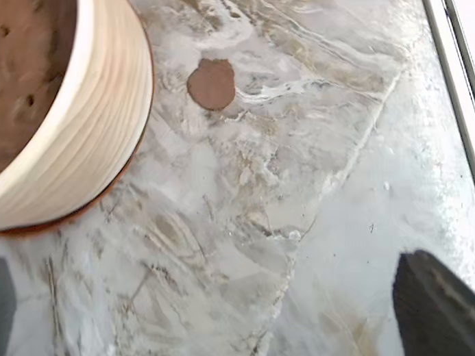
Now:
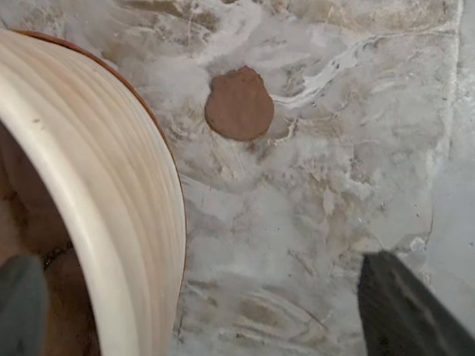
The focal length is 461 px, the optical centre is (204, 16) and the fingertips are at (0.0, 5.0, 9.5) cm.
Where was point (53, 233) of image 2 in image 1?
[64, 60]
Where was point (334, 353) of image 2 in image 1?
[204, 282]
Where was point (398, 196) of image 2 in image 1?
[295, 195]
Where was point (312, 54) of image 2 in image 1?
[275, 73]
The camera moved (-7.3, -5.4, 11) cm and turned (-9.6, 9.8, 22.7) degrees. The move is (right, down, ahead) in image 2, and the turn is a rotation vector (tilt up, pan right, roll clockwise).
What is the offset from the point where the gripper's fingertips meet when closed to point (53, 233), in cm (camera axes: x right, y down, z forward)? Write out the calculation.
Same point in image 1: (64, 60)
Lens distortion: small
With the camera's turn undone = (64, 60) rotated by (9.6, -9.8, -22.7) degrees = (-9, 54)
Shift in y = 54 − 233 = -179 px
Pixels from centre = 54 − 16 = 38 px
Depth = (focal length × move down − pixels from centre × move ahead) ÷ shift = (461 × (-5.4) − 38 × 11) ÷ (-179) = (-2489.4 − 418) ÷ (-179) = -2907.4 ÷ (-179) = 16.2 cm
Right of the camera ≈ -5.4 cm
Down from the camera ≈ 7.2 cm
Offset = (right, down, depth) − fingertips = (-5.4, 7.2, 16.2) − (0.0, 5.0, 9.5) = (-5.4, 2.2, 6.7) cm
Between the fingers? no
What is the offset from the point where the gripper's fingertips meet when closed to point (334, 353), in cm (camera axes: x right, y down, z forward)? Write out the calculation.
Same point in image 1: (204, 282)
Lens distortion: small
With the camera's turn undone = (204, 282) rotated by (9.6, -9.8, -22.7) degrees = (210, 184)
Shift in y = 184 − 353 = -169 px
Pixels from centre = 184 − 16 = 168 px
Depth = (focal length × move down − pixels from centre × move ahead) ÷ shift = (461 × (-5.4) − 168 × 11) ÷ (-169) = (-2489.4 − 1848) ÷ (-169) = -4337.4 ÷ (-169) = 25.7 cm
Right of the camera ≈ 7.2 cm
Down from the camera ≈ 17.6 cm
Offset = (right, down, depth) − fingertips = (7.2, 17.6, 25.7) − (0.0, 5.0, 9.5) = (7.2, 12.6, 16.2) cm
Between the fingers? no
